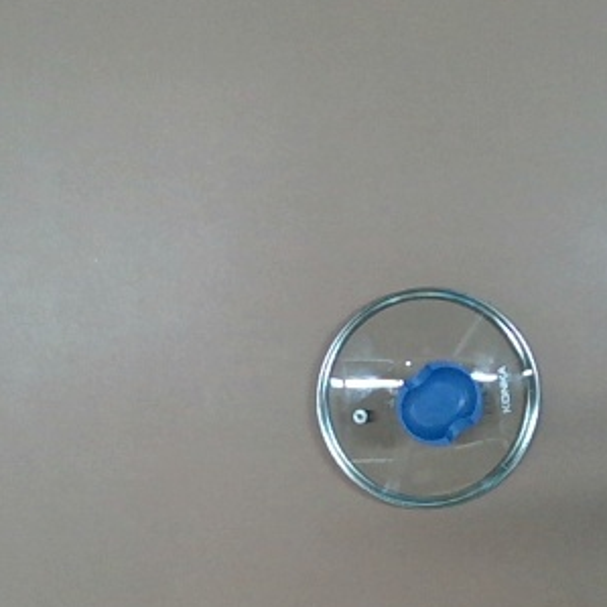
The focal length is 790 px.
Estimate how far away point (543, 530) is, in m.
0.624
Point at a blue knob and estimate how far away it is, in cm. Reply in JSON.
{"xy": [439, 402], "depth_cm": 55.6}
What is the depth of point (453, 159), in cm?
60.4
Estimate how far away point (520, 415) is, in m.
0.616
